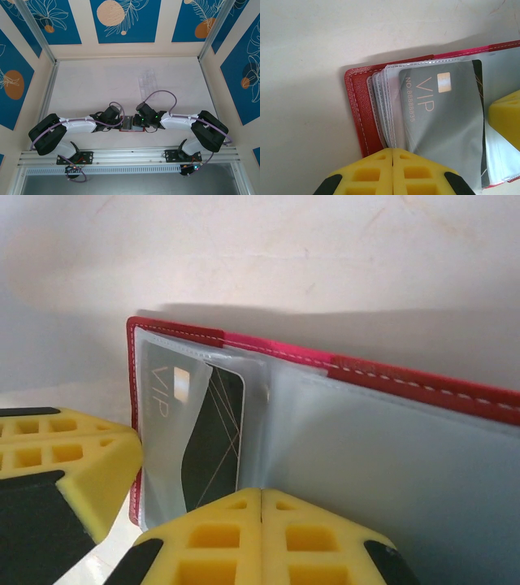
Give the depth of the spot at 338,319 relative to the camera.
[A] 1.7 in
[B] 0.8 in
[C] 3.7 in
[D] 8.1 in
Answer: C
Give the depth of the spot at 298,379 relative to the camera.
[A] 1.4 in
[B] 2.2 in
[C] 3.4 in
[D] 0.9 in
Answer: C
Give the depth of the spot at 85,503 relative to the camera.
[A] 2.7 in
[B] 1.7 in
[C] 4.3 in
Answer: C
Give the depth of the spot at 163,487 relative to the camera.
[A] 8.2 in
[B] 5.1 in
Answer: B
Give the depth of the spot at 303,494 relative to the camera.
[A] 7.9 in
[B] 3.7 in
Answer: B
